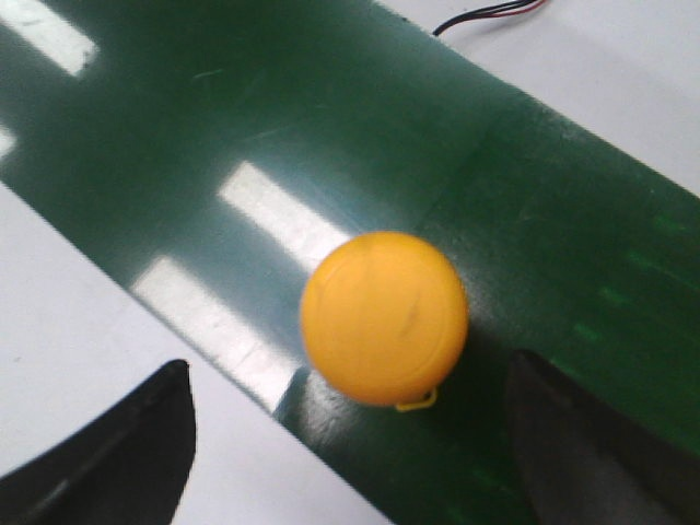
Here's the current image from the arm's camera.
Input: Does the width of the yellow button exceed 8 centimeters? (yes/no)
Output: no
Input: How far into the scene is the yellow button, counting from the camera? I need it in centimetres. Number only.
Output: 12.0
